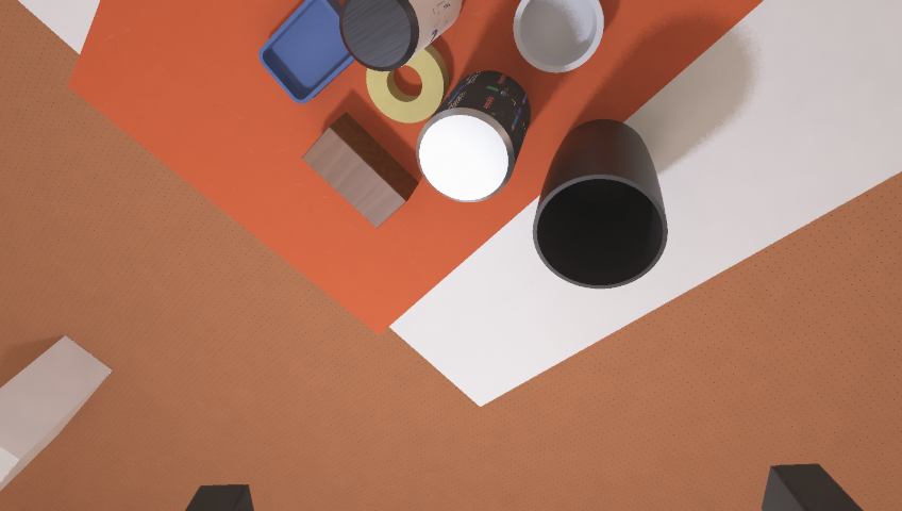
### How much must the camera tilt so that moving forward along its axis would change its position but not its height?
Around 55 deg

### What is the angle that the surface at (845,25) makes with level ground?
Around 0 deg

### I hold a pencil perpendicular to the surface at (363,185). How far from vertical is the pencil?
Around 0 deg

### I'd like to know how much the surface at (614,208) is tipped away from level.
Around 84 deg

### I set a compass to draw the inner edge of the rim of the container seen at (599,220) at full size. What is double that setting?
Around 8.6 centimeters

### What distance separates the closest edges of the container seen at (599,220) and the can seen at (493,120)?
Around 2.6 centimeters

